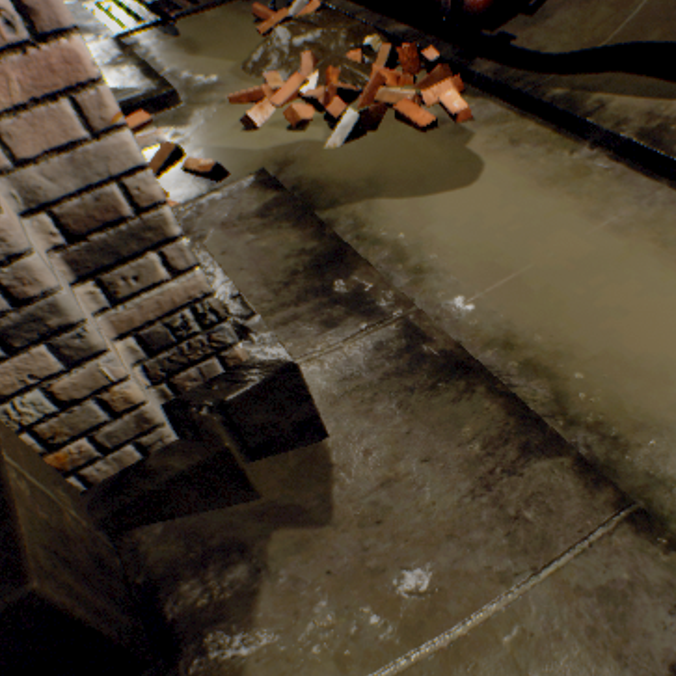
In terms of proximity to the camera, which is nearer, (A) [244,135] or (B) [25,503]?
(B) [25,503]

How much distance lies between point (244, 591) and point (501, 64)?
3.89m

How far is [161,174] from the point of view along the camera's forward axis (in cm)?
427

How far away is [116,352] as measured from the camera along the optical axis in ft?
5.22

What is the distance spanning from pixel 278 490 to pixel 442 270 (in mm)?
1492

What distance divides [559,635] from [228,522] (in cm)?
99

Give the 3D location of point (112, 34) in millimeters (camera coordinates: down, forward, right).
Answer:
(-2767, 6290, -2003)

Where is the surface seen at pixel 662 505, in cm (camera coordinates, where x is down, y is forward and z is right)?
(56, 180, 108)

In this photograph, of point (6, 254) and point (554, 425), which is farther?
point (554, 425)

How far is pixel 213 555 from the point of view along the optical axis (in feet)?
5.42

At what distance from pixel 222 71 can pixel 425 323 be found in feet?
12.5

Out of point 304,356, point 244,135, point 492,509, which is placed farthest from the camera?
point 244,135

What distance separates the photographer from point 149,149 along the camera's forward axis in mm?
4604

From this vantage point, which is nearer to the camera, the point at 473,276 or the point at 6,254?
the point at 6,254

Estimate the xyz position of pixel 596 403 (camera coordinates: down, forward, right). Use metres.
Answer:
(0.25, 2.15, 1.00)

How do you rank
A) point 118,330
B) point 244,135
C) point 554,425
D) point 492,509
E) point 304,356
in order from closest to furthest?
point 118,330
point 492,509
point 554,425
point 304,356
point 244,135

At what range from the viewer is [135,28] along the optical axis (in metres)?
6.55

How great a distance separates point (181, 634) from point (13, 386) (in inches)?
26.6

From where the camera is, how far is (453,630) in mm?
1514

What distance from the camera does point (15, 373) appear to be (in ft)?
4.71

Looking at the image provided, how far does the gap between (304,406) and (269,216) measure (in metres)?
1.65

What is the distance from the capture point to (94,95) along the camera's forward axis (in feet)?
4.51

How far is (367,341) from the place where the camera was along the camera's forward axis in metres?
2.49
